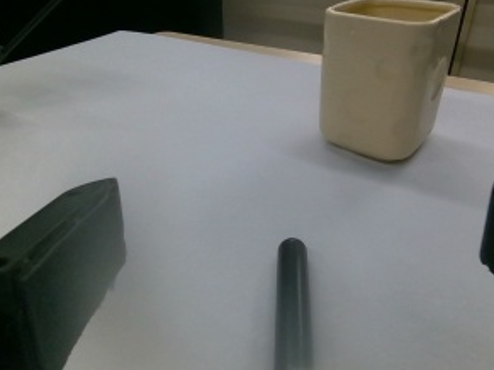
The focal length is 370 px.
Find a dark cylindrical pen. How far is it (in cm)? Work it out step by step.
Pixel: (294, 302)
Opposite edges: (277, 303), (309, 303)
Span in the image = 309 - 277 = 32 px
Physical span ~ 1.5 cm
Depth = focal length * physical span / span in the image = 370 * 1.5 / 32 = 17.3 cm
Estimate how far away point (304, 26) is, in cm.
160.0
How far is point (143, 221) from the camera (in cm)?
24.6
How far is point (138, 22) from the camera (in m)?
1.117
